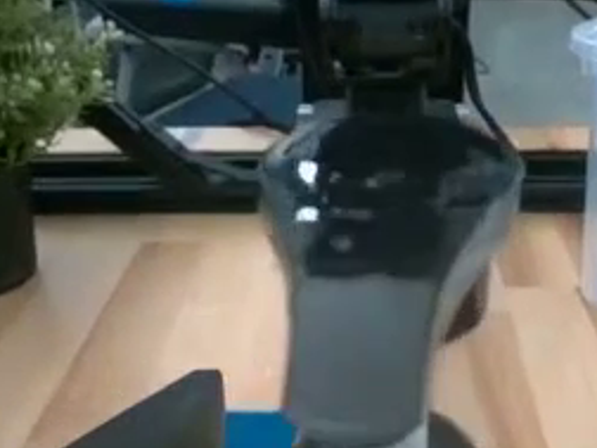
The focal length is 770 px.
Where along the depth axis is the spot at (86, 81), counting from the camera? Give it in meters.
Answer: 0.418 m
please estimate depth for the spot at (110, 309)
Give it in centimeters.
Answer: 44.5 cm
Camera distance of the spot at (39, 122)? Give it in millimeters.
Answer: 408 mm
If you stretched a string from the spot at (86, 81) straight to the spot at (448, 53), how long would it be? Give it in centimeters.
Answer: 21.6 cm
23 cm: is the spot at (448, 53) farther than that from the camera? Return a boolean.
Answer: True
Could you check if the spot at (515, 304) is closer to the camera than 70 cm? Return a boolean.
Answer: True
